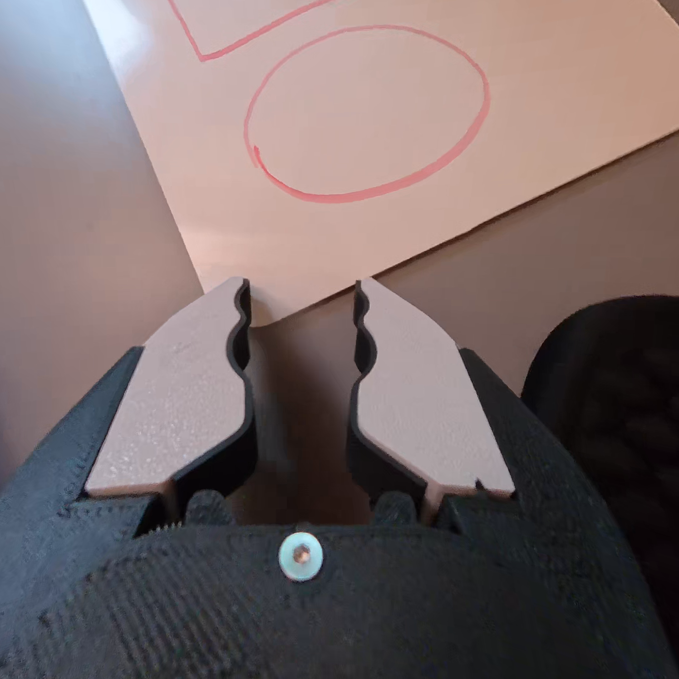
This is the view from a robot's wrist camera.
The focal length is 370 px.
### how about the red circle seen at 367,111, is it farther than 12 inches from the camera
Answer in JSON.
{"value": false}

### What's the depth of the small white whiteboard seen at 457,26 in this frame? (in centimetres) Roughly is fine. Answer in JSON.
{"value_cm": 16}

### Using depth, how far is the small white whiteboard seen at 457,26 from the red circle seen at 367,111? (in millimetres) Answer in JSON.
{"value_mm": 59}

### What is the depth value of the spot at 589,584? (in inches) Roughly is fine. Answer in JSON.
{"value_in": 2}

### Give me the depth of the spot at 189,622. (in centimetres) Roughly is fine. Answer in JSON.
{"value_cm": 5}

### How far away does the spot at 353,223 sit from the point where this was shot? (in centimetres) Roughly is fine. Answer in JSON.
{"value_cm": 15}

